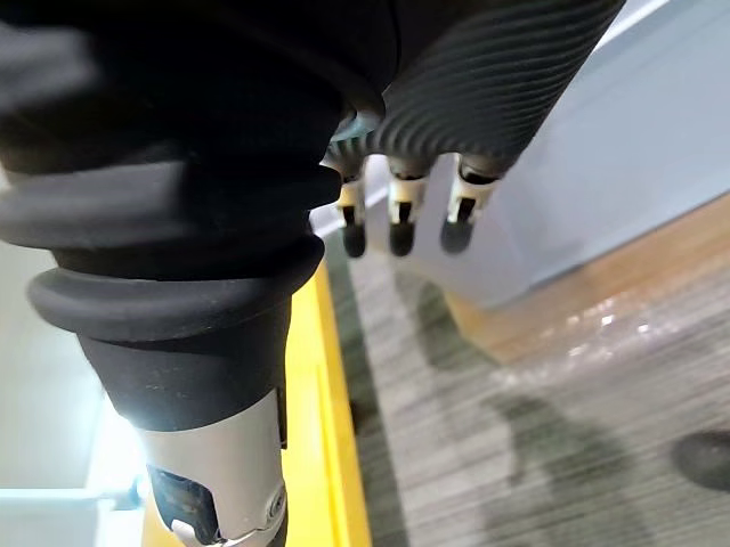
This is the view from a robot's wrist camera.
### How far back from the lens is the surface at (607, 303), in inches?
About 18.8 in

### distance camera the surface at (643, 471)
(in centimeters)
About 40.4 cm

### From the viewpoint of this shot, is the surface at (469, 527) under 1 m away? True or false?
True

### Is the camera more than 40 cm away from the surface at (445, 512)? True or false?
True

